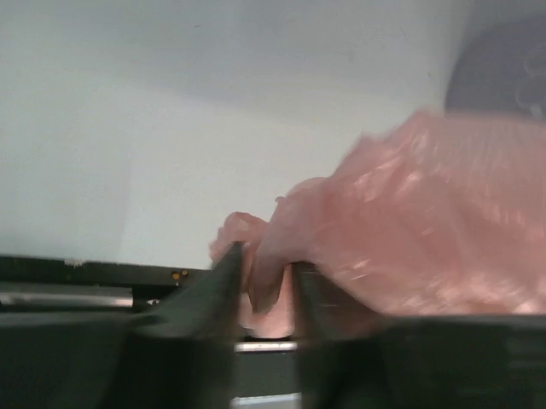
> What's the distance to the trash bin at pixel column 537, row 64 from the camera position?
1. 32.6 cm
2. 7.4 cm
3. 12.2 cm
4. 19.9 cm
1
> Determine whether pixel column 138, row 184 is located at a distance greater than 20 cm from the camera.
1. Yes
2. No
1
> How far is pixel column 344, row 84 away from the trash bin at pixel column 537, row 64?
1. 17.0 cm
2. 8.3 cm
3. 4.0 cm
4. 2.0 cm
1
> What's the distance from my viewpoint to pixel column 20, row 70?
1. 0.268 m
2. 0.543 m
1
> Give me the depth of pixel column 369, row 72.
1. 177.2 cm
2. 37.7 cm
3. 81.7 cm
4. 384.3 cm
2
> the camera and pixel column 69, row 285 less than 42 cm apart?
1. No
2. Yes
2
